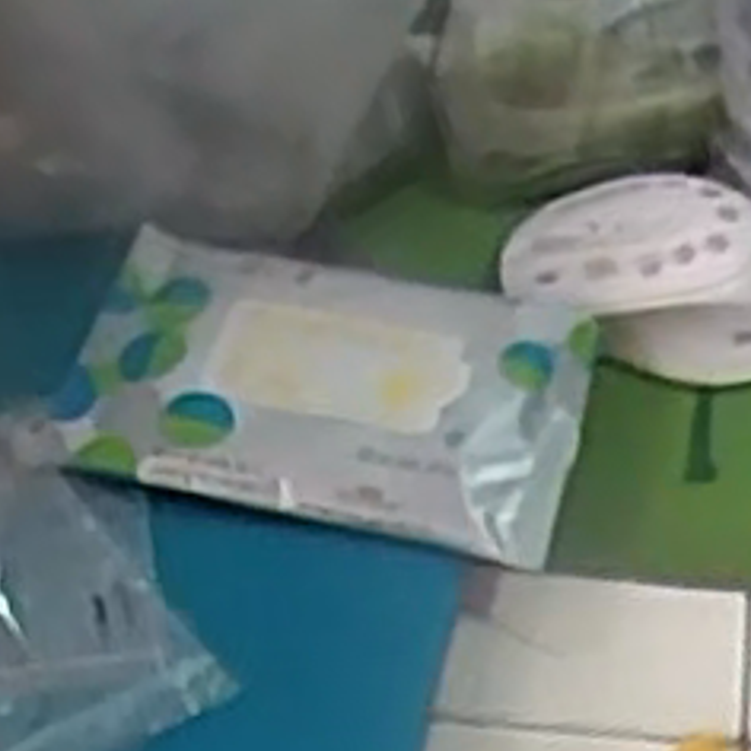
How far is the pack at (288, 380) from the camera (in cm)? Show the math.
Edge pixels: (84, 339), (577, 449)
Actual size ≈ 14.3 cm
Apparent size = √((577 - 84)² + (449 - 339)²) = 505 px
Focal length ≈ 2090 px
Distance from the camera = focal length · actual size / apparent size = 2090 · 14.3 / 505 = 59.2 cm
